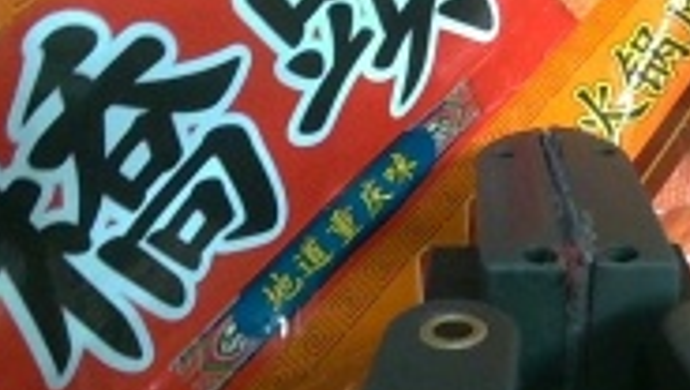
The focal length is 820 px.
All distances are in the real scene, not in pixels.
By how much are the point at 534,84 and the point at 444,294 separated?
0.132ft

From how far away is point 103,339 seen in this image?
10.2cm

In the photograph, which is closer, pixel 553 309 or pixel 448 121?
pixel 553 309

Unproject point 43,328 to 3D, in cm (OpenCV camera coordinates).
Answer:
(-3.6, 1.6, 10.6)

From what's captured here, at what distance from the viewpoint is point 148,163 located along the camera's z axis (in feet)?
0.329

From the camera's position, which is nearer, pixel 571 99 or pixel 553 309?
pixel 553 309

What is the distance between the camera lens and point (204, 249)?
0.105 metres

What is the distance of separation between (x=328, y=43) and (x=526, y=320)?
4.3 centimetres

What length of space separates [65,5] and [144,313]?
3.6cm

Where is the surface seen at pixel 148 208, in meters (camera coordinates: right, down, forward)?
(-0.022, 0.001, 0.097)

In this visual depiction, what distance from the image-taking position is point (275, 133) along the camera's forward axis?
0.102 metres

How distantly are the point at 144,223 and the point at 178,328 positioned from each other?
0.045 feet

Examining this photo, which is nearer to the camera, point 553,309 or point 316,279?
point 553,309

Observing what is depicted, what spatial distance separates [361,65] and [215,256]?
0.031 meters

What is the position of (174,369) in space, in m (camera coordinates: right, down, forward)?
(-0.019, 0.020, 0.100)

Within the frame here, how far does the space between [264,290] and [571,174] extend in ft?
0.139

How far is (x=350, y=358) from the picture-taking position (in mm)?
103

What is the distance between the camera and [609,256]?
0.078 metres

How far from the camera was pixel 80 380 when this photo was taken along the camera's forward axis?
0.105 metres

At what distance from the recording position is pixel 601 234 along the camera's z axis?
8.0cm

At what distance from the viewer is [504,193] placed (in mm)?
90
